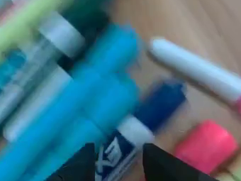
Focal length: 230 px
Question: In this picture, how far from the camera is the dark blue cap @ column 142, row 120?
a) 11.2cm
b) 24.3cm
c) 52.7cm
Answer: a

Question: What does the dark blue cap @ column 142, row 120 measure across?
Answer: 1.5cm

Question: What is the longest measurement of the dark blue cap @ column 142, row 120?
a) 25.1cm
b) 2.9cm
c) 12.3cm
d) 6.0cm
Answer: b

